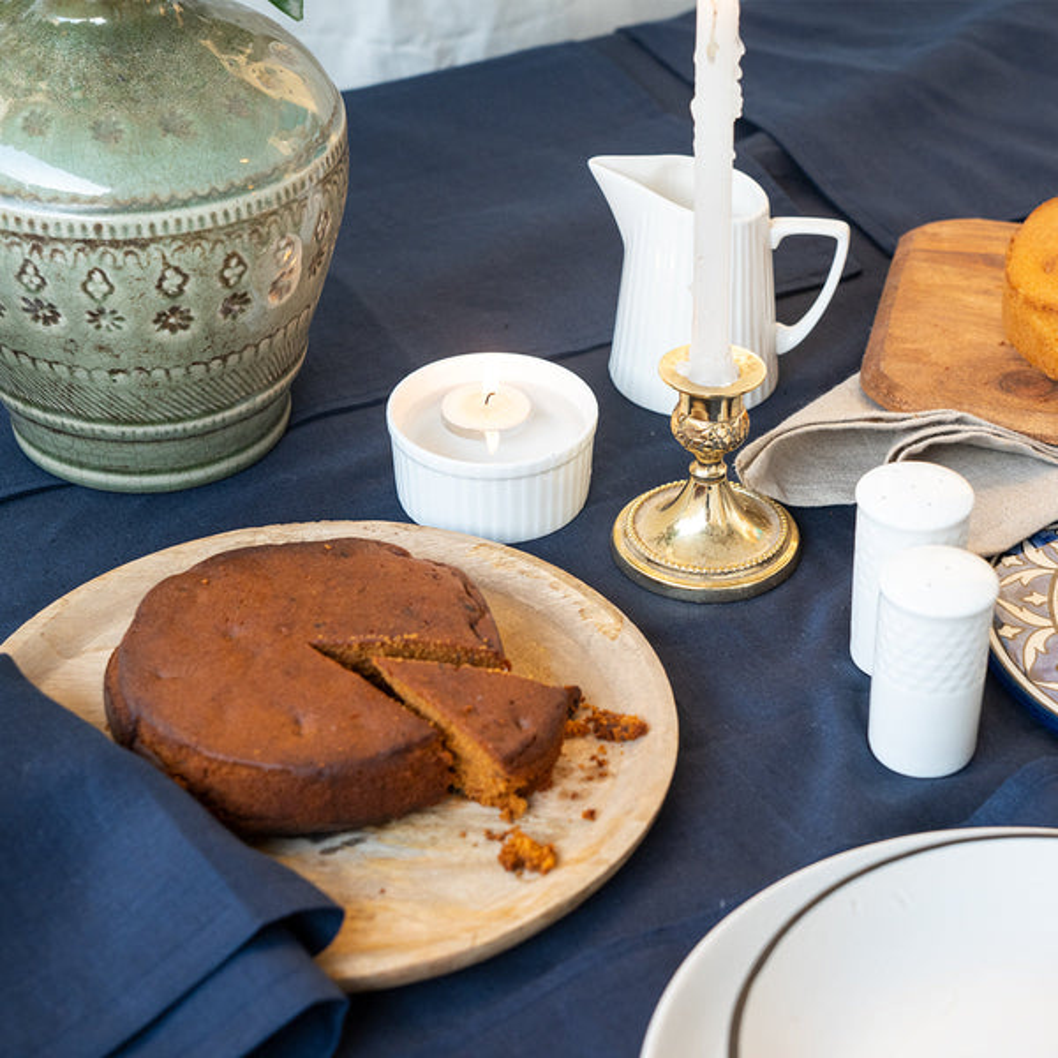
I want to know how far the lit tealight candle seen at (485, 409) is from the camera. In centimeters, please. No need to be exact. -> Close to 88 centimeters.
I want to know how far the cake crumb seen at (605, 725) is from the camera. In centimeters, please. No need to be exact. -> Close to 75 centimeters.
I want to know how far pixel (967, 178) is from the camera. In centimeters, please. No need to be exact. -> Close to 116 centimeters.
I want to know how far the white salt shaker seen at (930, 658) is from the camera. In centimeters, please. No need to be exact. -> Close to 72 centimeters.
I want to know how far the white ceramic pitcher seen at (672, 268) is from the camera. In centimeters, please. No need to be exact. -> Close to 92 centimeters.
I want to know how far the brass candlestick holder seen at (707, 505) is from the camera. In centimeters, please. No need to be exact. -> Close to 85 centimeters.
